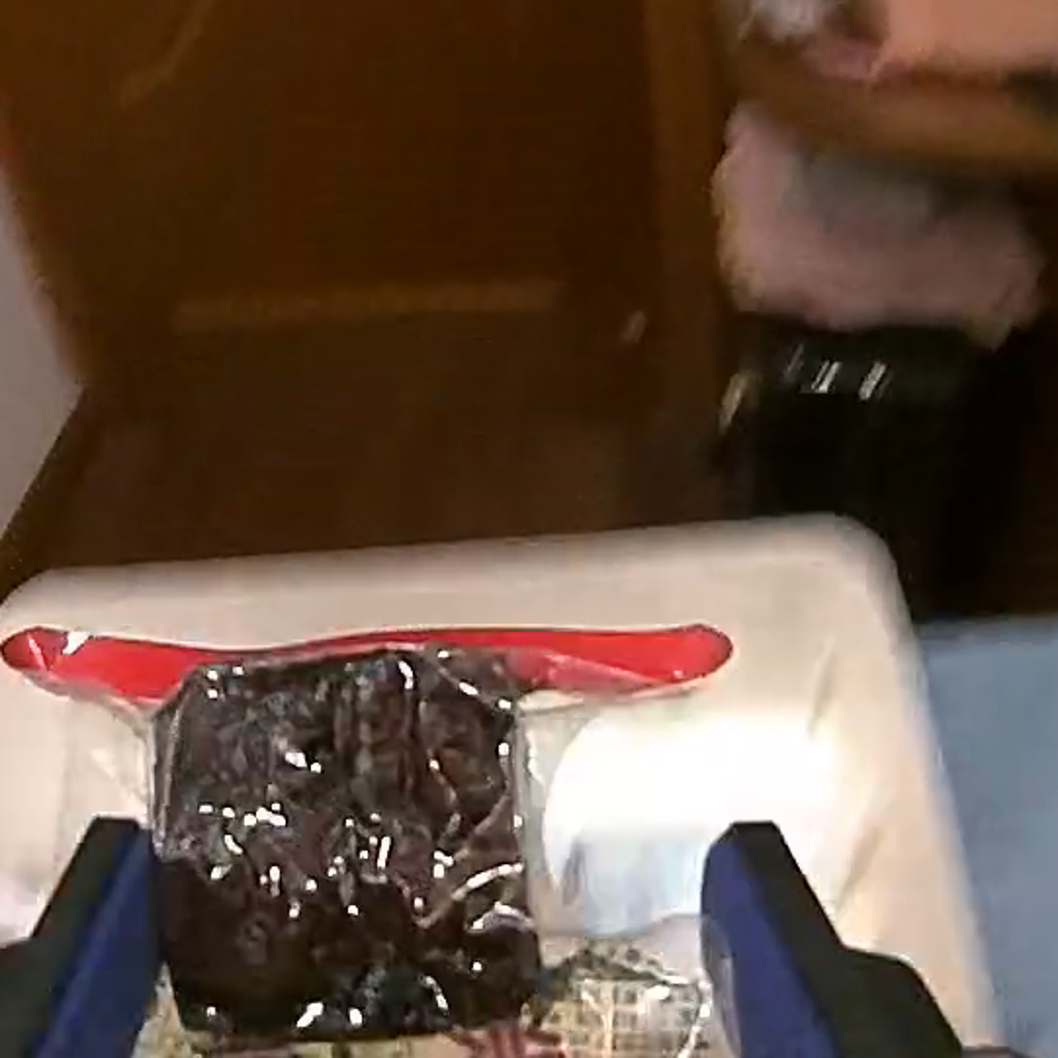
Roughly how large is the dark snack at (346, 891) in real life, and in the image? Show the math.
Actual size ≈ 4.1 cm
Edges: (333, 653), (355, 1042)
Size in pixels = √((355 − 333)² + (1042 − 653)²) = 390 px
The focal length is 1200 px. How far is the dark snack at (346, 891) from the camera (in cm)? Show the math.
Distance from the camera = focal length × actual size / size in pixels = 1200 × 4.1 / 390 = 12.6 cm
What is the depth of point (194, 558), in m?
1.535
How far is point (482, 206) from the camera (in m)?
1.437
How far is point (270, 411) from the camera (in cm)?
170.1
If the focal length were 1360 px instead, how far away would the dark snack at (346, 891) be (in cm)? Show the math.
Distance from the camera = focal length × actual size / size in pixels = 1360 × 4.1 / 390 = 14.3 cm
